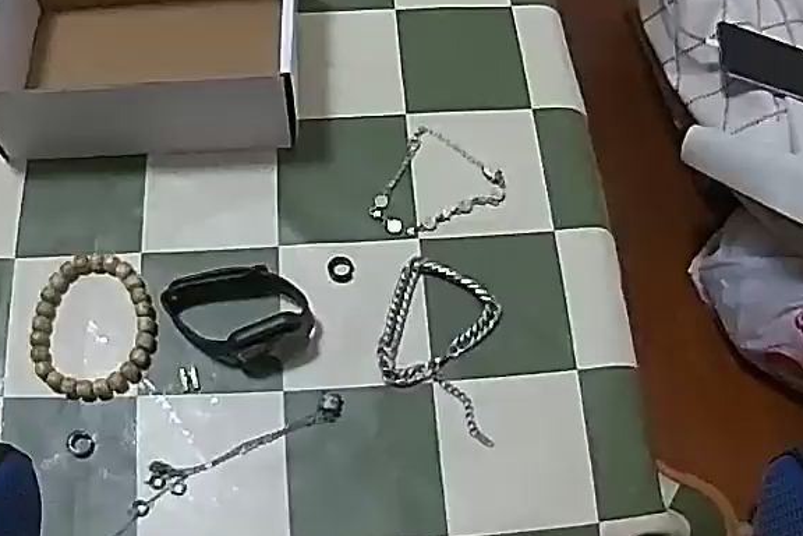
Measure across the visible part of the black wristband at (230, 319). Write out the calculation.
Real span ≈ 5.6 cm
Edge pixels: (200, 350), (276, 274)
Span in the image = sqrt((276 - 200)^2 + (350 - 274)^2) = 107 px
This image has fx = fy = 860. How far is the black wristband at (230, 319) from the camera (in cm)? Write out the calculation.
Depth = focal length * real span / span in the image = 860 * 5.6 / 107 = 45.0 cm
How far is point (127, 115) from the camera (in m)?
0.447
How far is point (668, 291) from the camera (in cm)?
94.1
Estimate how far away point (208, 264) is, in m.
0.454
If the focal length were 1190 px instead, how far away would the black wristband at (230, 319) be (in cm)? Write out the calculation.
Depth = focal length * real span / span in the image = 1190 * 5.6 / 107 = 62.3 cm
